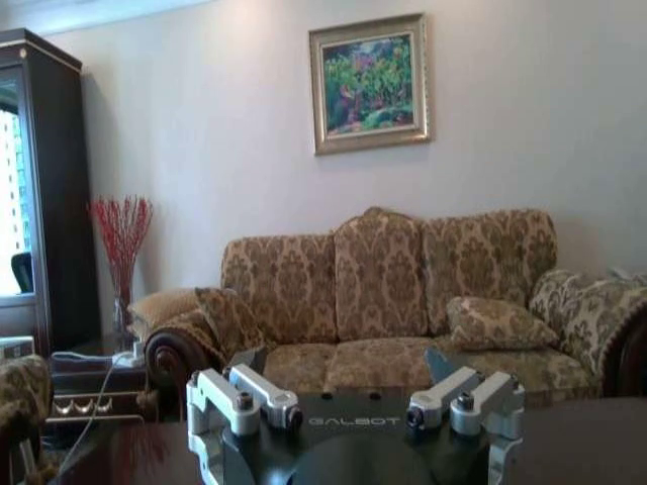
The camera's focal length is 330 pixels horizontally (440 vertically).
Prompt: Which is further off, the point at (187, 288) or the point at (94, 370)?
Response: That's the point at (187, 288).

Prompt: Estimate, in the real 3D scene, the distance from the point at (94, 370) to the point at (414, 158). I need it in meters.
Response: About 2.08m.

Prompt: How far is the point at (110, 31) from me, looking through this camera? I need it in meters.
Response: 2.45m.

Prompt: Camera-to-point at (414, 158) range? I need it in meters.
Response: Estimated at 2.23m.

Prompt: Guess how far the point at (560, 57) is from the lens. I need it in meters.
Response: Somewhere near 2.08m.

Prompt: How do the point at (66, 45) and the point at (306, 294) compare, which is closer to the camera?
Response: Looks like the point at (306, 294).

Prompt: What's the as-the-crow-flies distance from the point at (66, 45) to the point at (187, 288)? I need it in meters.
Response: 1.78m

Prompt: The point at (560, 57) to the point at (110, 31), how far? I need it in meters.
Response: It's about 3.18m.

